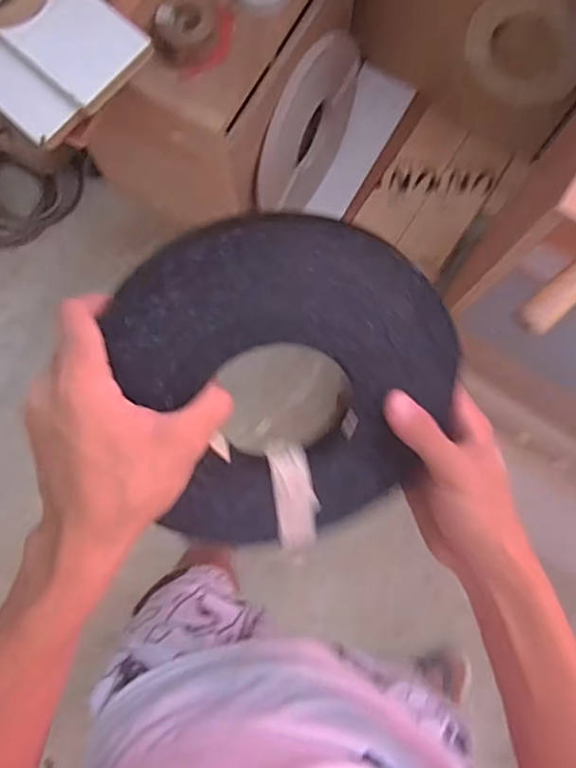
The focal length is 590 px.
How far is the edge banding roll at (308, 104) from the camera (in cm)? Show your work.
Endpoints: (343, 30), (275, 211)
True size ~ 41.9 cm
Apparent size = sqrt((343 - 275)**2 + (211 - 30)**2) = 193 px
Depth = focal length * true size / apparent size = 590 * 41.9 / 193 = 128.1 cm
